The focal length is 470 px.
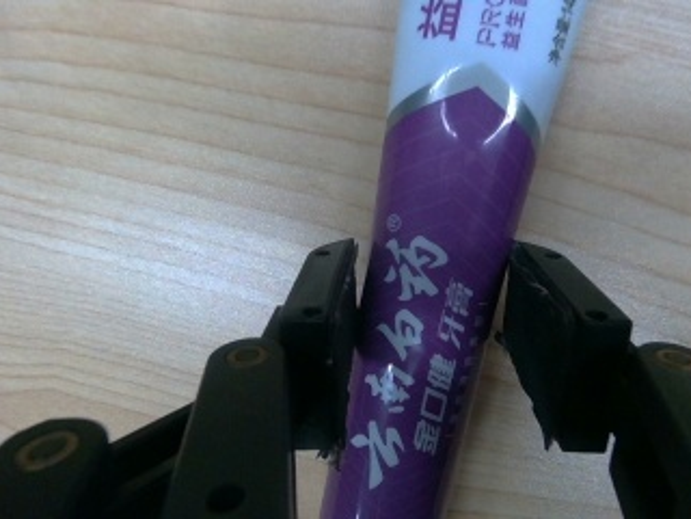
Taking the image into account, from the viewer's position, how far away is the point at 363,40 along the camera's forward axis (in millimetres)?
110

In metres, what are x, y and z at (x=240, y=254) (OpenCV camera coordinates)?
(-0.027, -0.001, 0.125)

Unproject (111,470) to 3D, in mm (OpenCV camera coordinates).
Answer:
(-29, 26, 60)

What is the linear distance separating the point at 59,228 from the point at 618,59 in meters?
0.146

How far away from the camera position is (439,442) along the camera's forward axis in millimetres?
94

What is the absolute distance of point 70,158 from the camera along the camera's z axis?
0.417 feet

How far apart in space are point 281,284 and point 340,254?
0.124 ft

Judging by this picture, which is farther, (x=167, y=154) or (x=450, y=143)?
(x=167, y=154)

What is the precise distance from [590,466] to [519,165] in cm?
8.7

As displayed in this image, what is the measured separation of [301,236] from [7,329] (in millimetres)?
90

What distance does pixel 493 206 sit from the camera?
0.297 ft

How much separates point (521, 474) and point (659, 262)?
67 millimetres

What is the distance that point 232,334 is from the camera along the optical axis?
0.427ft

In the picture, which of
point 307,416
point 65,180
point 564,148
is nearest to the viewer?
point 307,416

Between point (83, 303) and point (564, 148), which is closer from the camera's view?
point (564, 148)

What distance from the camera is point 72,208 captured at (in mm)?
130

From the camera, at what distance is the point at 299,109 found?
11.5 cm

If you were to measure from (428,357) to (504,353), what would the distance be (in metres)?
0.035

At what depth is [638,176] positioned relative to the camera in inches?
4.16

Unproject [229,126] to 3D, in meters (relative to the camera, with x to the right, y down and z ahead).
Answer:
(-0.028, -0.033, 0.119)

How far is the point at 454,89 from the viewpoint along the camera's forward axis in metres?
0.088

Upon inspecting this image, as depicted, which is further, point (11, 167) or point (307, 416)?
point (11, 167)

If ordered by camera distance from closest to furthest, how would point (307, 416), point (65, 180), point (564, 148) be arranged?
point (307, 416)
point (564, 148)
point (65, 180)
